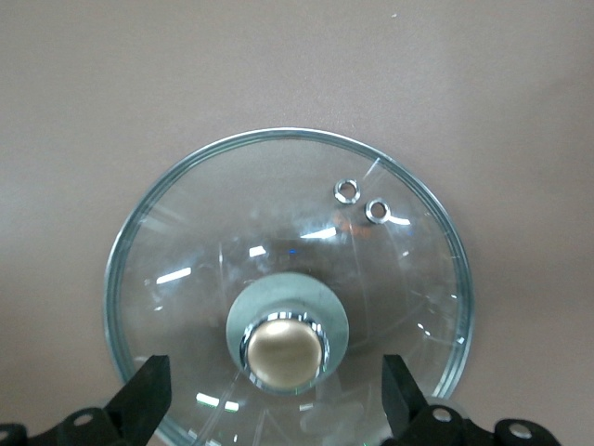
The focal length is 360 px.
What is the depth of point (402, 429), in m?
0.12
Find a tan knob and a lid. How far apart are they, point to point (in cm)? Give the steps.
Tan knob: pixel (283, 347), depth ~ 18.1 cm
Lid: pixel (288, 257), depth ~ 23.6 cm
Difference in the image plane ~ 4.1 cm
Depth difference = 23.6 - 18.1 = 5.5 cm
Distance = sqrt(difference in the image plane**2 + depth difference**2) = sqrt(4.1**2 + 5.5**2) = 6.9 cm
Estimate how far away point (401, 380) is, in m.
0.13
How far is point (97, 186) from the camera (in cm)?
23.3
